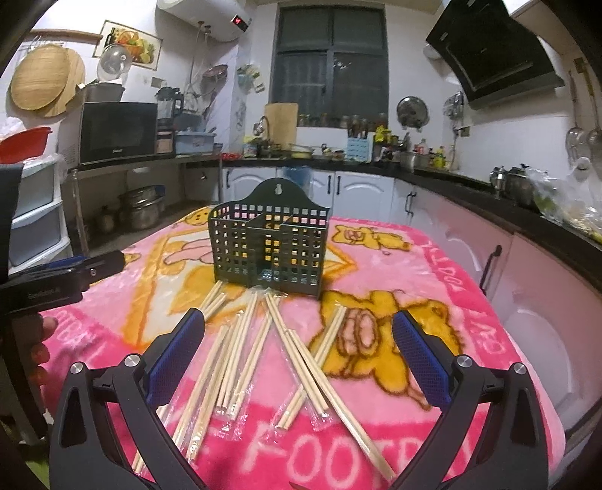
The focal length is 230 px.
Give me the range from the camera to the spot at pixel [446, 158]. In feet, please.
4.8
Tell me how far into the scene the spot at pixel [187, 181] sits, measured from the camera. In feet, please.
5.6
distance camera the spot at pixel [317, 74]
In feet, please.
6.1
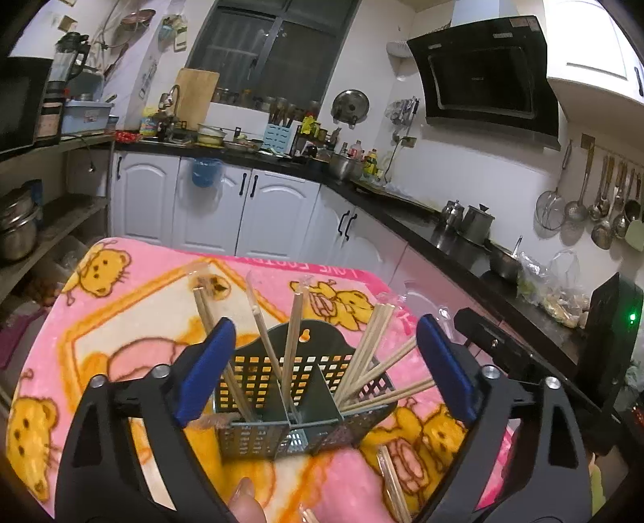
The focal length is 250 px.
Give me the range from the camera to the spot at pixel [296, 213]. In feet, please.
4.8
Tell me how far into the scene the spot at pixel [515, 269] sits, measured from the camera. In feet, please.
1.7
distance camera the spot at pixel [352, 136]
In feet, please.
6.0
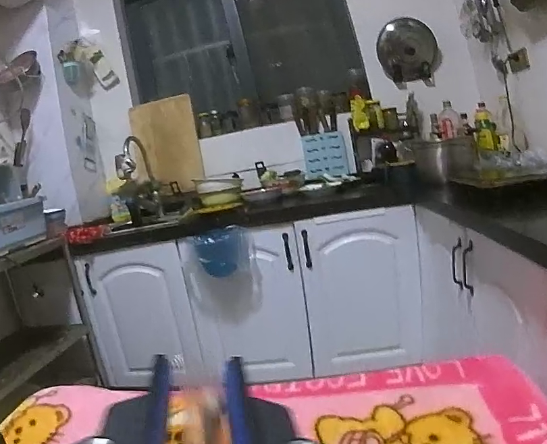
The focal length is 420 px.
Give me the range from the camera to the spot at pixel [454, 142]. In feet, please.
4.2
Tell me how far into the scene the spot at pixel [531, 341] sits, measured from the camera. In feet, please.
1.9
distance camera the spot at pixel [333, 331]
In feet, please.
4.7
